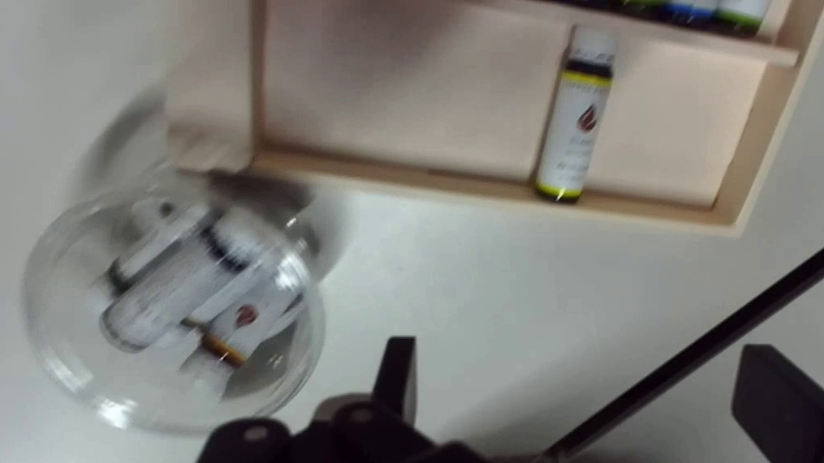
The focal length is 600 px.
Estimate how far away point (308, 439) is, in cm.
11.5
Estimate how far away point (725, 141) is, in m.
0.312
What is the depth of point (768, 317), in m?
0.374
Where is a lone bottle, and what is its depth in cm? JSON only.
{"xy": [575, 129], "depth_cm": 28.1}
